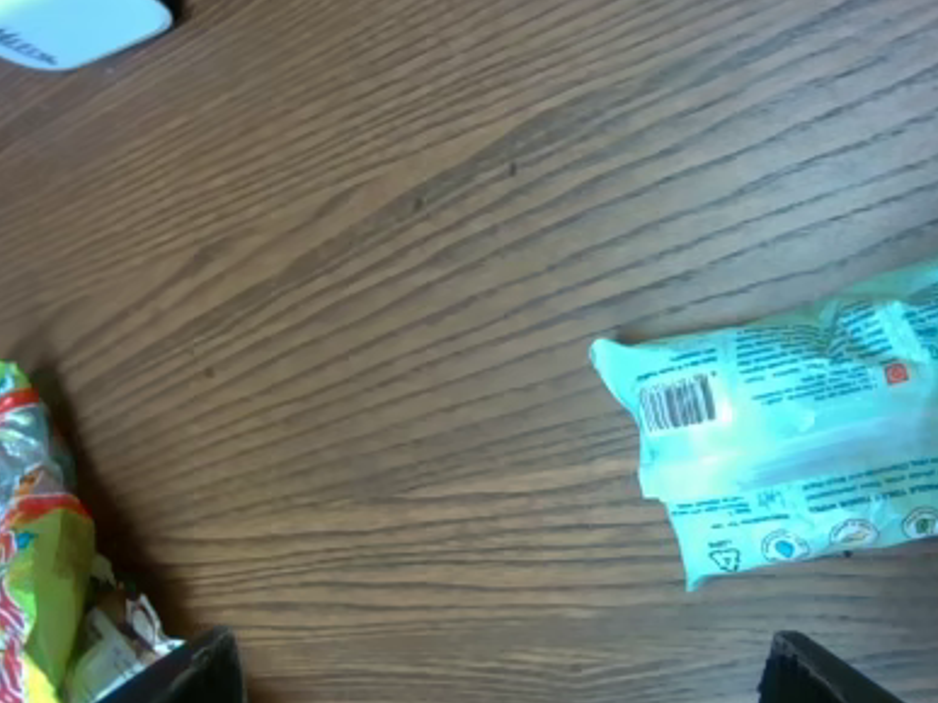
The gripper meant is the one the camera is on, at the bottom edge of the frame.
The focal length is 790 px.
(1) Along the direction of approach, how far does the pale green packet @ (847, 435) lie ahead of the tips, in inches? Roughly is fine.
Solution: 4 inches or so.
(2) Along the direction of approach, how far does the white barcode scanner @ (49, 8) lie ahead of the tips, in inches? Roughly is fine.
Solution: 10 inches or so.
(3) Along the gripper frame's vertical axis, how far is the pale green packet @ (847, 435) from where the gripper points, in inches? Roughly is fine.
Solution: It's 1 inch down.
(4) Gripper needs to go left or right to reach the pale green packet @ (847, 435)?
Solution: My answer: right.
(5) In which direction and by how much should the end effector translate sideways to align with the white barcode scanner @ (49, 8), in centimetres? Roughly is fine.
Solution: About 17 centimetres left, I think.
